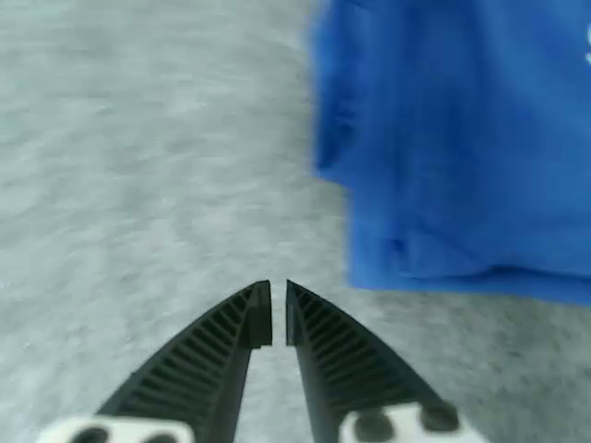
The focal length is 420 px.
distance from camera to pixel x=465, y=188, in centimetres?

19.2 centimetres

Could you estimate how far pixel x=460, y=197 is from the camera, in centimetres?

19.3 centimetres

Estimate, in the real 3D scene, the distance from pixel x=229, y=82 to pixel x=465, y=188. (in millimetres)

121 millimetres

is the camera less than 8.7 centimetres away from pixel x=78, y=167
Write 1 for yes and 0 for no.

0

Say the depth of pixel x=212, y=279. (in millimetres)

207 millimetres

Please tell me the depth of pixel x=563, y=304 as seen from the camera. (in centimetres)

19.5 centimetres

